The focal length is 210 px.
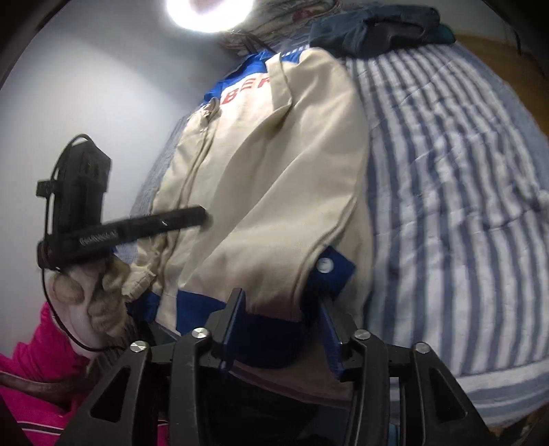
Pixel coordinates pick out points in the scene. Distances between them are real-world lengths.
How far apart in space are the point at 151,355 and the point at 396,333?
146mm

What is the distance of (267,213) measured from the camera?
0.607 ft

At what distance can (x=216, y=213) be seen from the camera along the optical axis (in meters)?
0.233

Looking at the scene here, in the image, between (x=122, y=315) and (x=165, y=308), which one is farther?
(x=165, y=308)

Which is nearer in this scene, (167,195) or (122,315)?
(122,315)

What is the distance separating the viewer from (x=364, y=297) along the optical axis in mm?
141

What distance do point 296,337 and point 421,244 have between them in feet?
0.370

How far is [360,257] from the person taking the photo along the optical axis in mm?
142

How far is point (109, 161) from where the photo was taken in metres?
0.184

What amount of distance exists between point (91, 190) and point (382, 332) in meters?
0.275

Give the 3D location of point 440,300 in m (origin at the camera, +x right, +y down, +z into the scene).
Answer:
(0.115, 0.042, 0.107)

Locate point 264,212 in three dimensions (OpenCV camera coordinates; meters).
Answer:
(-0.006, -0.024, 0.187)

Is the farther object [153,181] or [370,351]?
[153,181]

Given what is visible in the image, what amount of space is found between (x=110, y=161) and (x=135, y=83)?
826 mm

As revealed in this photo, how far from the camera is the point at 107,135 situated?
22.20 inches

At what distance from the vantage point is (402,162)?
16.0 cm

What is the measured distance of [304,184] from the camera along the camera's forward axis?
0.175 metres
